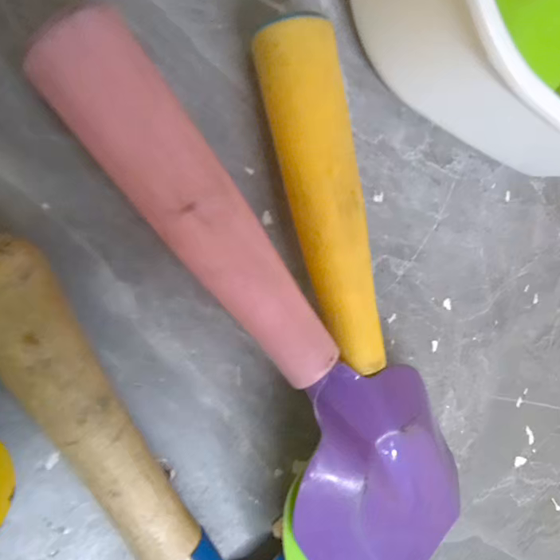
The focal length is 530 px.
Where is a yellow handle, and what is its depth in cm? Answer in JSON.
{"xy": [301, 88], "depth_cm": 15.2}
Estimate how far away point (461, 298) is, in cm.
23.6
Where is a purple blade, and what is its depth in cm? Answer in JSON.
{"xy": [375, 512], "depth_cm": 17.4}
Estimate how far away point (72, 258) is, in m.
0.141
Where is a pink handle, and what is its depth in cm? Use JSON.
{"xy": [94, 74], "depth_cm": 11.9}
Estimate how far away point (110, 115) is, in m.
0.121
